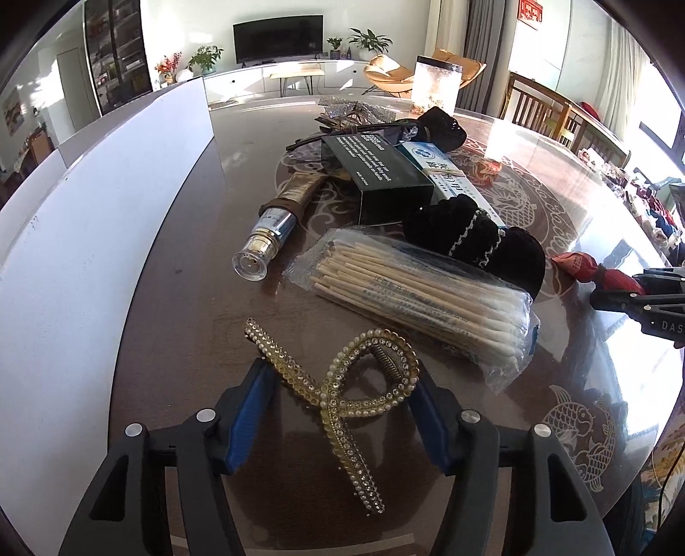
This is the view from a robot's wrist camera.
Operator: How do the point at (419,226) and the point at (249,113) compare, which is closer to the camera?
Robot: Closer: the point at (419,226)
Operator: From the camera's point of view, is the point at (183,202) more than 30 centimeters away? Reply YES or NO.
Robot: NO.
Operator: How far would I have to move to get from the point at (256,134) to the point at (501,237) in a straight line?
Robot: About 32.5 centimeters, straight-line.
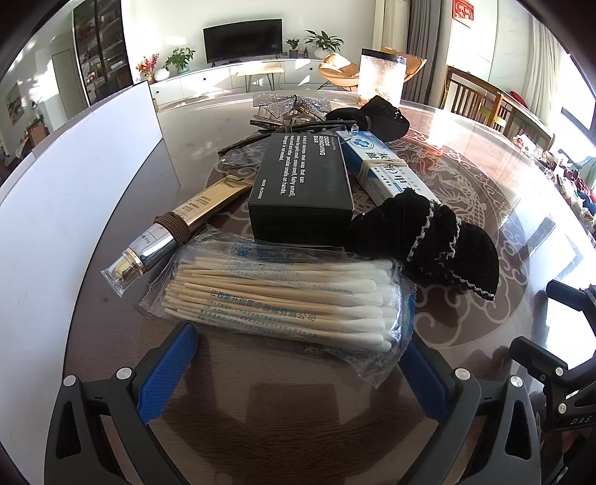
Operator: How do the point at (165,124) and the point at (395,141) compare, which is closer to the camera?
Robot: Closer: the point at (395,141)
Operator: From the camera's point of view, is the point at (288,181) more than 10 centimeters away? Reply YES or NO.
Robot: YES.
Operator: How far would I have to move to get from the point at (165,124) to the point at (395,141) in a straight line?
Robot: About 38.5 centimeters, straight-line.
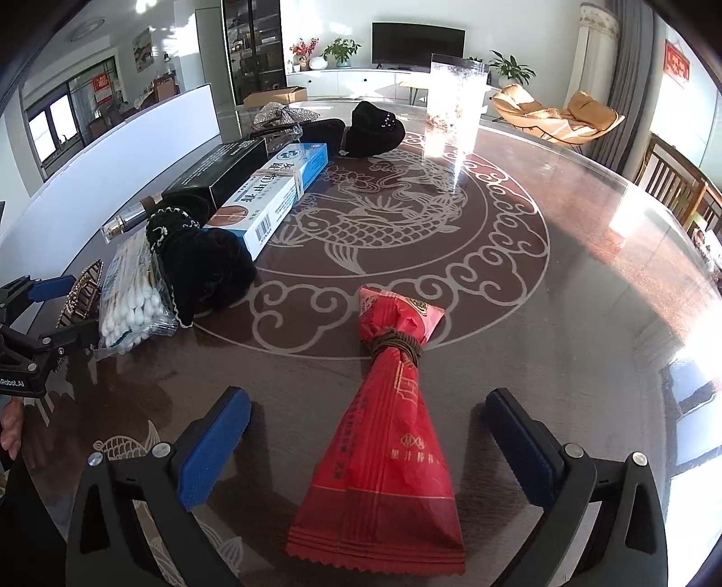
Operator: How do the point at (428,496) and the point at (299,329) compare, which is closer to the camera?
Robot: Closer: the point at (428,496)
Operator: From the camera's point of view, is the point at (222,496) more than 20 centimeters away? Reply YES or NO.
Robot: NO.
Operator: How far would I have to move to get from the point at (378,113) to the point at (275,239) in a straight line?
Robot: About 17.3 centimeters, straight-line.
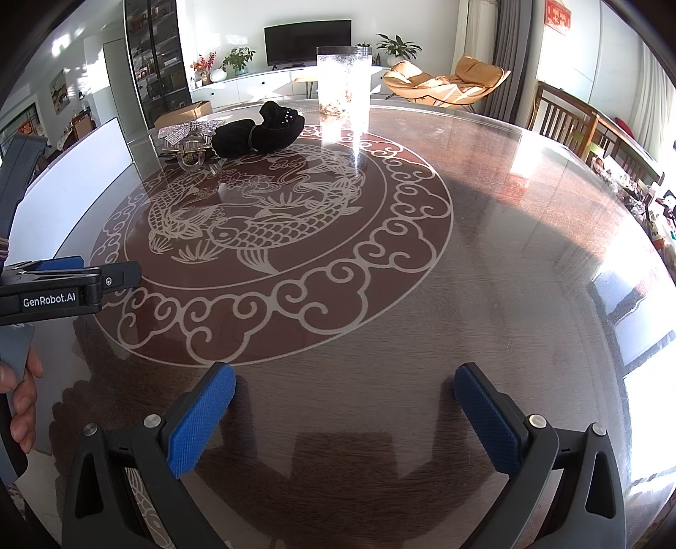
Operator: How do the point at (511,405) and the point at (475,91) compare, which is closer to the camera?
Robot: Closer: the point at (511,405)
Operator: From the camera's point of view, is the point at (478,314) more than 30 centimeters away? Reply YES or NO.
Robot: NO.
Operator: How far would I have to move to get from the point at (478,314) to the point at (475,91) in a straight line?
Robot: About 202.6 centimeters, straight-line.
